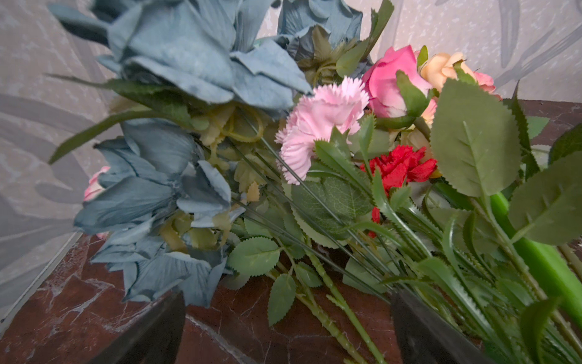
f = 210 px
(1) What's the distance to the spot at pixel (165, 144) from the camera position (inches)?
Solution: It's roughly 4.6 in from the lens.
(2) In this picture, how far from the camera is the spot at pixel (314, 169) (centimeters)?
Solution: Roughly 13.8 cm from the viewpoint.
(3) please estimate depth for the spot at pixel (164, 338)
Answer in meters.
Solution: Somewhere near 0.080 m.
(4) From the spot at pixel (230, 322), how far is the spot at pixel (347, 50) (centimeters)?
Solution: Looks like 22.9 cm.
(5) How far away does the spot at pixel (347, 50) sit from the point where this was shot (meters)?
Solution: The depth is 0.180 m.
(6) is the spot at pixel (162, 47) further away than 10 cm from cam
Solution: No.
